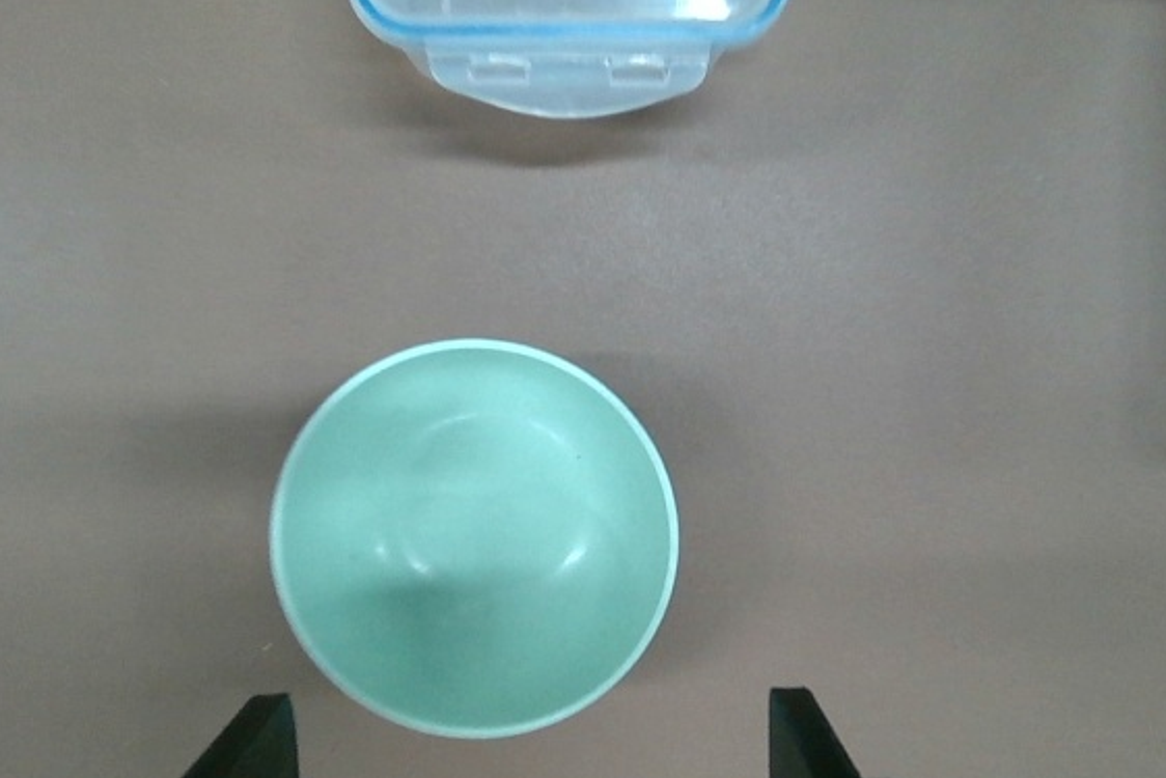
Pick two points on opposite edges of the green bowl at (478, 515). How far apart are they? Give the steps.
Real size ≈ 13.3 cm
Edge pixels: (475, 341), (475, 737)
Size in the image = 737 - 341 = 396 px
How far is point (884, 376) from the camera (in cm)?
31.0
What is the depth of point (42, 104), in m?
0.292
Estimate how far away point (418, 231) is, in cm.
30.1
